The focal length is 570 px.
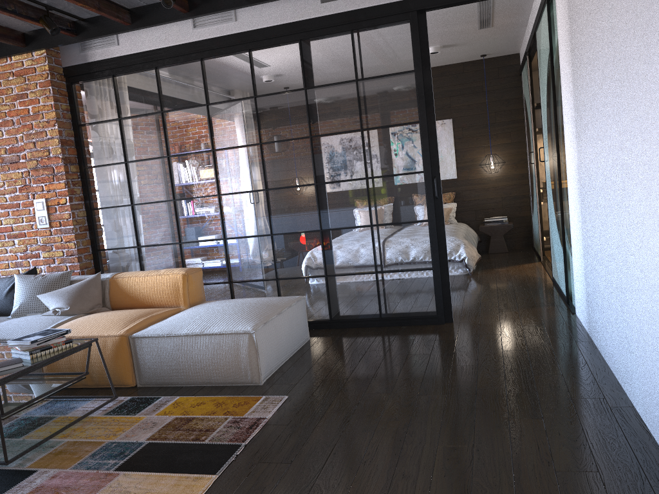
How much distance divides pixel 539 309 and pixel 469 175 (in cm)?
407

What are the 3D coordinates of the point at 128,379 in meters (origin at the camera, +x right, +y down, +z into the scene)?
(-1.30, 0.84, 3.70)

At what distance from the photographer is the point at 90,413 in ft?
10.6

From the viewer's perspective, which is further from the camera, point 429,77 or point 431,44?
point 431,44

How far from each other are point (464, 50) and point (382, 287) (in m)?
4.27

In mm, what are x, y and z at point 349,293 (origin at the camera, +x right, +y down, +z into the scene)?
(164, 348, 4625)

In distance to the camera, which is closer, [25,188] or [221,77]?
[221,77]

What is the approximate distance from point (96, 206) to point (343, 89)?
248cm

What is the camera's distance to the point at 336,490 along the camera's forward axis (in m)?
2.17

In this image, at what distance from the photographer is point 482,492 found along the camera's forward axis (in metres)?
2.04

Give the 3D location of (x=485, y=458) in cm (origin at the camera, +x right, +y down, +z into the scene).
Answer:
(62, 83, 228)

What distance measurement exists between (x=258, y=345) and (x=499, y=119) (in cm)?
597

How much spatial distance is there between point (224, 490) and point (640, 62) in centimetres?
226

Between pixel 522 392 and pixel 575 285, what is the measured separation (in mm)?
1639

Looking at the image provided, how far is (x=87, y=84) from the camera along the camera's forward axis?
5.01 metres

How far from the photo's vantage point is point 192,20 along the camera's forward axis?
15.2ft

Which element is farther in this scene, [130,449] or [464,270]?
[464,270]

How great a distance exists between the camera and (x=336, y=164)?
4510mm

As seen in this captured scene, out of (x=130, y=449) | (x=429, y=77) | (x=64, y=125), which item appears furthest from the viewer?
(x=64, y=125)

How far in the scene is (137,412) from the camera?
321 centimetres

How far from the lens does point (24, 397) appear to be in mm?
3093

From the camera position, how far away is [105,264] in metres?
5.20

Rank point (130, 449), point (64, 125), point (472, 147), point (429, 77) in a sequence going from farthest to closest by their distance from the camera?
point (472, 147) > point (64, 125) > point (429, 77) > point (130, 449)
